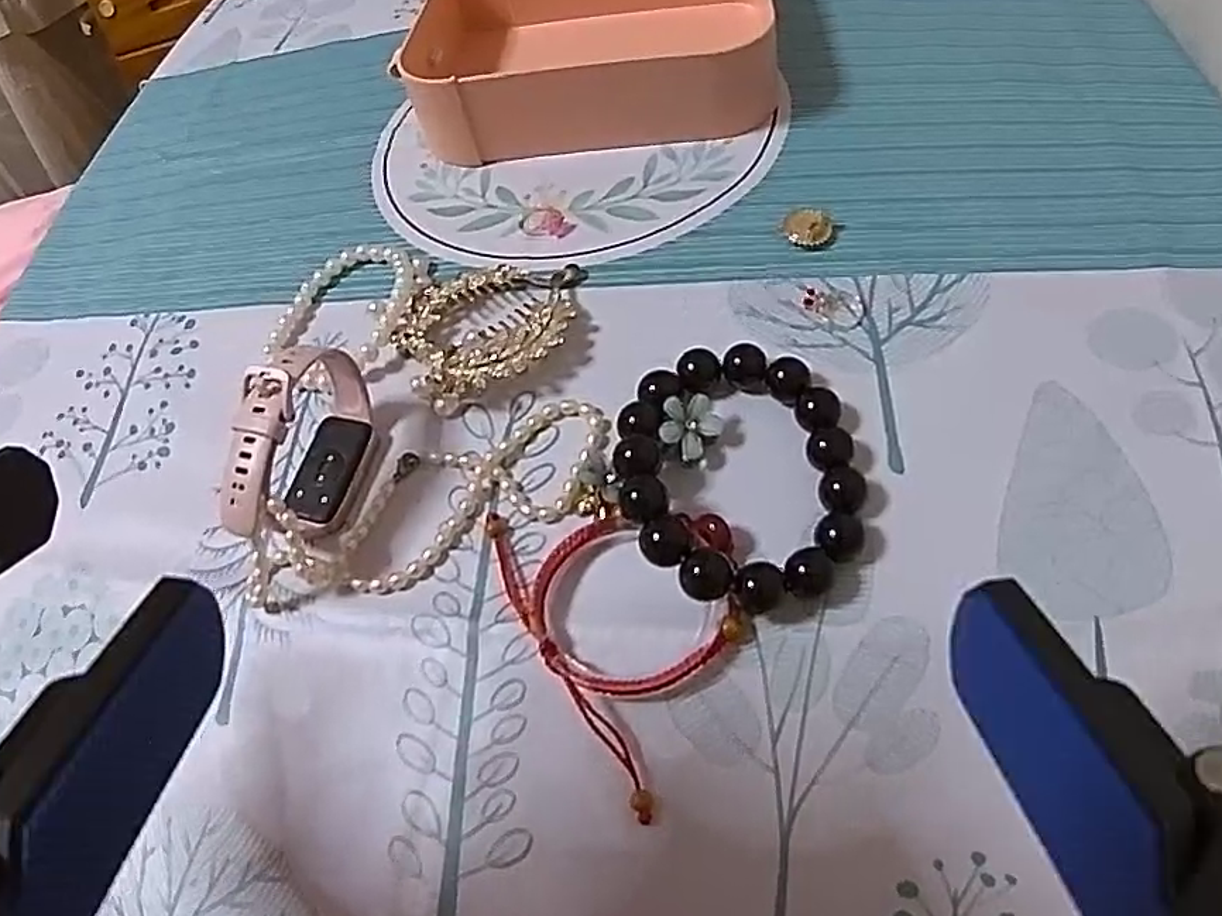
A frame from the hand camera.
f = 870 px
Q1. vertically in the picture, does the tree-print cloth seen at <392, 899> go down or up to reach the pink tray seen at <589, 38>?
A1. Up.

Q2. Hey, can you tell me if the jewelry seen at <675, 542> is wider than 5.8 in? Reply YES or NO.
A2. NO.

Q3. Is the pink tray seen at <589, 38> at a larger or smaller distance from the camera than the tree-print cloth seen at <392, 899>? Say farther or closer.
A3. Farther.

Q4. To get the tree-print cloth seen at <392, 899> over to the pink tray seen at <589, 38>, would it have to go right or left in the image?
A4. Right.

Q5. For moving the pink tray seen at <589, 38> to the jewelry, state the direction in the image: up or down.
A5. Down.

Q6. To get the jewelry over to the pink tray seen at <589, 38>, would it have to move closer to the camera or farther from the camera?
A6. Farther.

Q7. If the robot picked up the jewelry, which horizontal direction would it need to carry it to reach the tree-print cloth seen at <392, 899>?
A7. Left.

